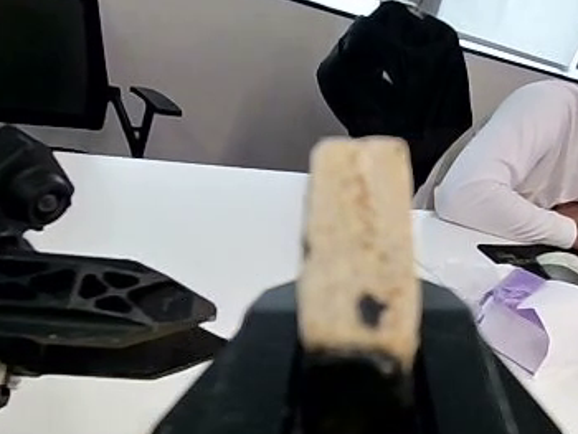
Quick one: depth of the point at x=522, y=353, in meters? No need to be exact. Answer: 0.54m
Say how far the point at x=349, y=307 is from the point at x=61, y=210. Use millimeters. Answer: 190mm
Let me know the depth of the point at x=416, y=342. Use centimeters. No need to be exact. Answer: 7cm
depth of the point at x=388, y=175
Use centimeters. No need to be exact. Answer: 7cm
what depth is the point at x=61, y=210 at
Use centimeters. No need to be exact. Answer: 22cm
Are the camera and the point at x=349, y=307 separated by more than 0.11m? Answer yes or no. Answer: no
